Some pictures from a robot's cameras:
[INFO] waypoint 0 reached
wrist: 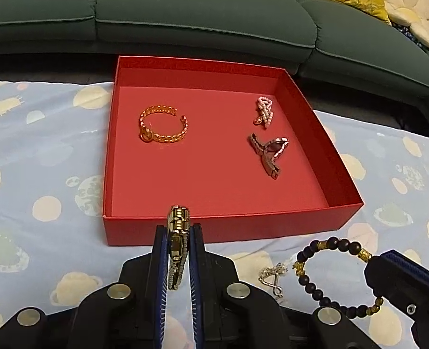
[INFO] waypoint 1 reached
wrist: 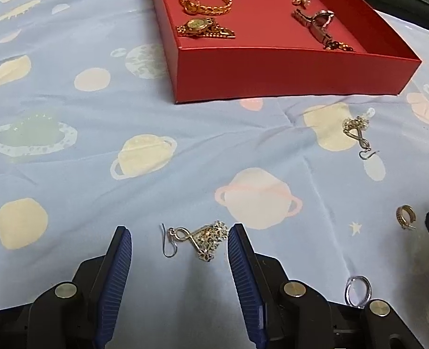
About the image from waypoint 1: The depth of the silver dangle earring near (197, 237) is 16.1 centimetres.
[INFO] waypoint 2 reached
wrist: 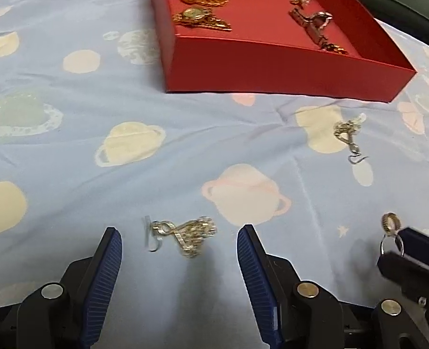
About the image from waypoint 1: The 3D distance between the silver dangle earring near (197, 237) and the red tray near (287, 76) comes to 13.3 centimetres.
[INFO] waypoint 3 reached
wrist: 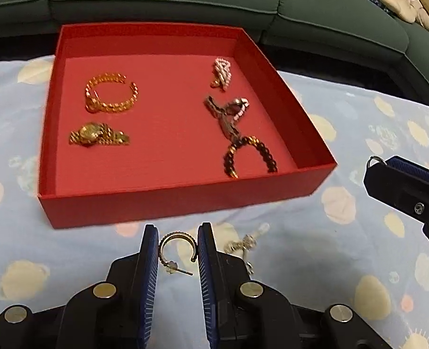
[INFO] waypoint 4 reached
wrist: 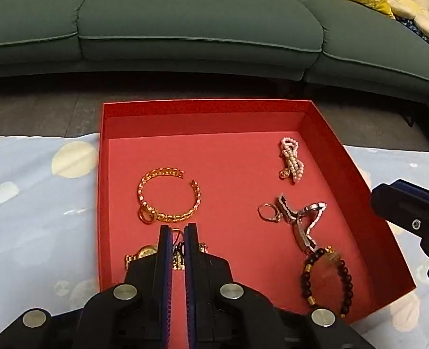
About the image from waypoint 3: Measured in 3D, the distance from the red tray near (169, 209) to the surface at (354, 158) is 24.6 centimetres.
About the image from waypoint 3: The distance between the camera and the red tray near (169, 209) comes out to 21.6 centimetres.
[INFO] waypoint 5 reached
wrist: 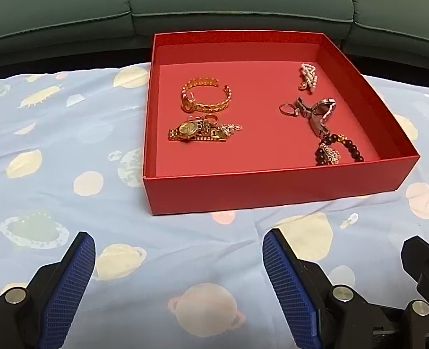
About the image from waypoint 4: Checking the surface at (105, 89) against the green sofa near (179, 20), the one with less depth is the green sofa near (179, 20).
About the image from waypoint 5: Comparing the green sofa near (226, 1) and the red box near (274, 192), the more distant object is the green sofa.
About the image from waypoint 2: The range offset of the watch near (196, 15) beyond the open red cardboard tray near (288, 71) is 3.2 centimetres.
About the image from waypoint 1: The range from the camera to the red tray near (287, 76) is 20.6 centimetres.
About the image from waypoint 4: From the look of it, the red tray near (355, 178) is 26.9 centimetres from the camera.
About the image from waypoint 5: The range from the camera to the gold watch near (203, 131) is 28.4 centimetres.
